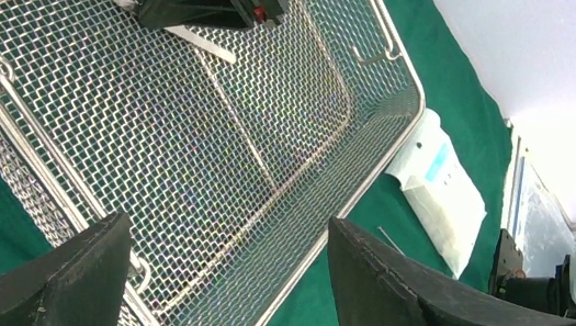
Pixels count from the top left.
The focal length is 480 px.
[INFO] larger camera distance point (441, 107) or point (76, 30): Point (441, 107).
[INFO] which farther point (335, 191) or point (545, 115): Point (545, 115).
[INFO] point (311, 209) depth value: 15.0 inches.
[INFO] distance camera to point (393, 233): 19.8 inches.
[INFO] point (272, 42) depth (from camera): 16.5 inches.
[INFO] true distance point (335, 191) to point (76, 30): 9.1 inches.
